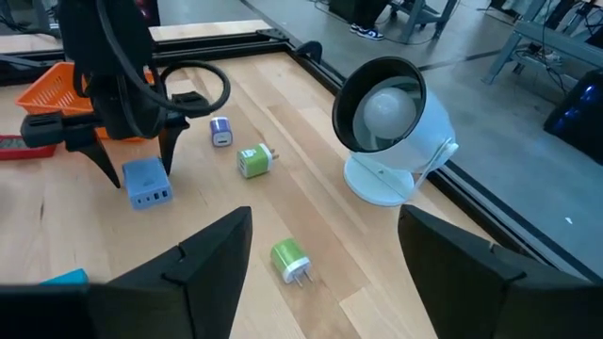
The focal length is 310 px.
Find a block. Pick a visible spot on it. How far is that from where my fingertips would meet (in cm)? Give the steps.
Where the fingertips would meet: pixel (329, 219), depth ~ 10.9 cm
Block: pixel (145, 177), depth ~ 36.1 cm
Forward = object depth - fingertip depth = 36.1 - 10.9 = 25.2 cm
Right of the fingertips ~ -19.3 cm
Down from the fingertips ~ -0.6 cm
Distance = sqrt(forward**2 + right**2 + down**2) = sqrt(25.2**2 + (-19.3)**2 + (-0.6)**2) = 31.7 cm
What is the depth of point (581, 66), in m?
2.378
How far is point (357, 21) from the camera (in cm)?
330.7
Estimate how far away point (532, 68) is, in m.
2.692
